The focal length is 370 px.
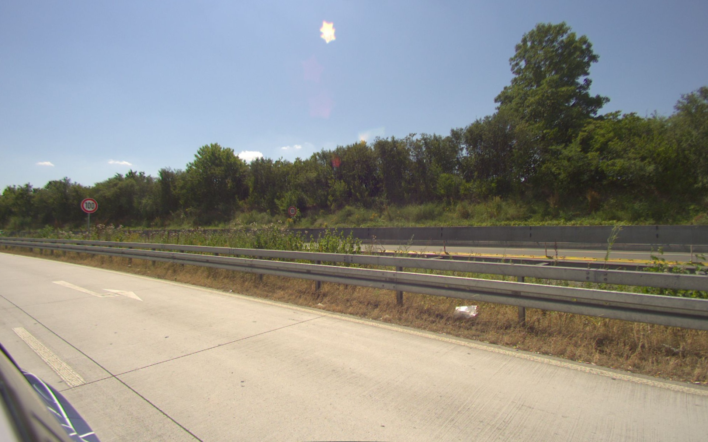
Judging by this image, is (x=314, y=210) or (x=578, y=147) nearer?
(x=578, y=147)

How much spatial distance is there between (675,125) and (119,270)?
2577cm

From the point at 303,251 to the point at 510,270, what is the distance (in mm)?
5487

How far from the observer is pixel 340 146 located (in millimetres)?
32241

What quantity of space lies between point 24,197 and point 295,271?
84.1 meters

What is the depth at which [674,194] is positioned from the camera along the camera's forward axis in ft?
56.6

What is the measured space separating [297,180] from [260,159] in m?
5.74

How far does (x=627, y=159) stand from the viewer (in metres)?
17.4

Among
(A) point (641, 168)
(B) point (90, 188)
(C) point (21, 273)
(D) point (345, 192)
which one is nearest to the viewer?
(C) point (21, 273)

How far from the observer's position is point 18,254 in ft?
70.3

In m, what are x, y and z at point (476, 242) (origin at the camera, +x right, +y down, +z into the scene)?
(7.04, 1.23, 20.21)

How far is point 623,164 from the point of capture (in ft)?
56.1

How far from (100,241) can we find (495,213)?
20.3m

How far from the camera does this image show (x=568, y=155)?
770 inches

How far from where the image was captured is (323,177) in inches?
1274

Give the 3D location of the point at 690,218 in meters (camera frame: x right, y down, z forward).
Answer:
(14.73, -0.03, 15.85)

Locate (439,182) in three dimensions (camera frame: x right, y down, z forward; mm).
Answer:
(6170, -2424, 24863)

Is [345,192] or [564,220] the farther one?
[345,192]

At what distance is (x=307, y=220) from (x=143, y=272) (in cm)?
1918

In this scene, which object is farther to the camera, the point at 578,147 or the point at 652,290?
the point at 578,147

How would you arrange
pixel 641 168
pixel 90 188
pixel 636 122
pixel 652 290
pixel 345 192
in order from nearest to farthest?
1. pixel 652 290
2. pixel 641 168
3. pixel 636 122
4. pixel 345 192
5. pixel 90 188

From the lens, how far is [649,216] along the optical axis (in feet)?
54.5

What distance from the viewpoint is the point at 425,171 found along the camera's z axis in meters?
25.7
